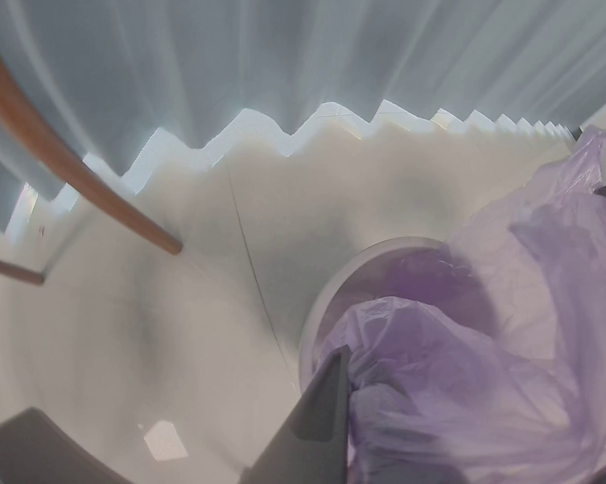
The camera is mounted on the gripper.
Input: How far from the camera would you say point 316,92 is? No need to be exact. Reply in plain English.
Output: Approximately 18in.
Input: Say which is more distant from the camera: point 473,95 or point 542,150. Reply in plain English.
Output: My answer is point 542,150.
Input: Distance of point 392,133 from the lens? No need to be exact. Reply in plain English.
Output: The depth is 23in.
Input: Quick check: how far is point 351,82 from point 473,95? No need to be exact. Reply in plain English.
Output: My estimate is 17in.
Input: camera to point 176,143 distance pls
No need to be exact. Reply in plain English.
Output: Close to 19in.
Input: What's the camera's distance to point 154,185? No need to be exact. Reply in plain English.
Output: Roughly 18in.
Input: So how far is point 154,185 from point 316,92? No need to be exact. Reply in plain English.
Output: Estimated: 16in.
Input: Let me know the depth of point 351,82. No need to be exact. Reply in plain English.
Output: It's about 19in away.
